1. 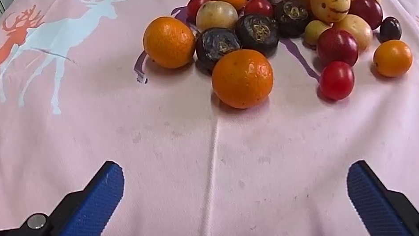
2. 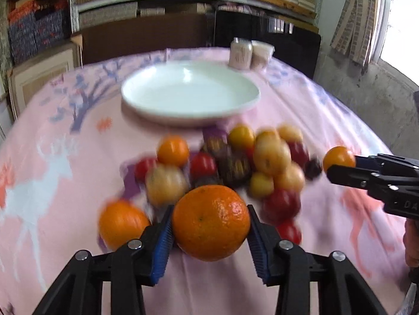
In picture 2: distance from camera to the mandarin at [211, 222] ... 8.9 centimetres
